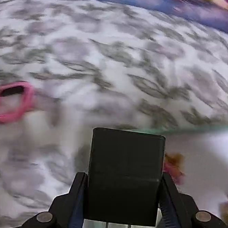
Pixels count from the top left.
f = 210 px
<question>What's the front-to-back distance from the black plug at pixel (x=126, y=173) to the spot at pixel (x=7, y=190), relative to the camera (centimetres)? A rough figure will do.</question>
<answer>10</answer>
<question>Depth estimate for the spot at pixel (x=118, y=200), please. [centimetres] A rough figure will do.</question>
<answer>10</answer>
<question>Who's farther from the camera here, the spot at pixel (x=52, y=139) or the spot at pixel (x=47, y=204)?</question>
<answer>spot at pixel (x=52, y=139)</answer>
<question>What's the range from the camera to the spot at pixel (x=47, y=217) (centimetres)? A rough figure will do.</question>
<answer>7</answer>
